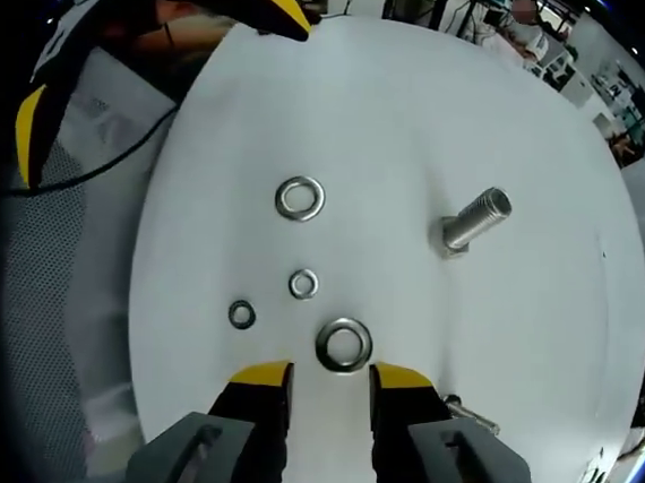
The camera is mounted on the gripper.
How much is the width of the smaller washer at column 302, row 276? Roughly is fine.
2 centimeters
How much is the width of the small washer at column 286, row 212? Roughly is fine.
3 centimeters
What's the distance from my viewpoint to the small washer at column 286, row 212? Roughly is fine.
16 centimeters
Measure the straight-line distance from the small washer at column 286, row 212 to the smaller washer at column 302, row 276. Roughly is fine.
5 centimeters
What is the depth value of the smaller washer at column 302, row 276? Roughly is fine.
15 centimeters
